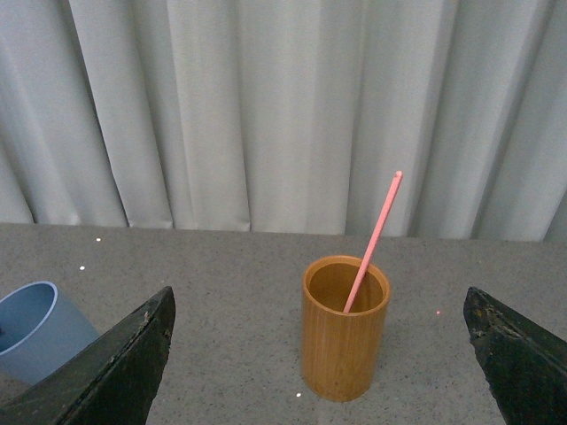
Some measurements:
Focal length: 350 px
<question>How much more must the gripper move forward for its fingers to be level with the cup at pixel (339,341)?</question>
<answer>14.0 cm</answer>
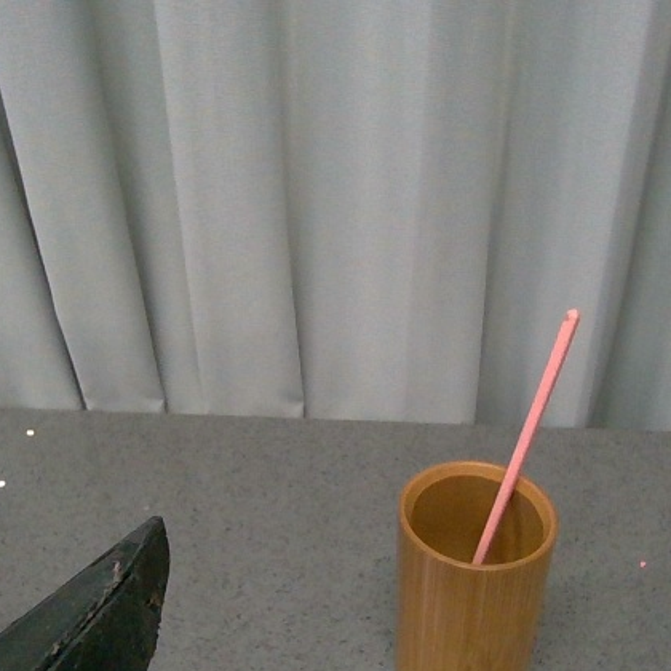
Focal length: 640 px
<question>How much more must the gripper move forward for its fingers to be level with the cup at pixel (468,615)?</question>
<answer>14.0 cm</answer>
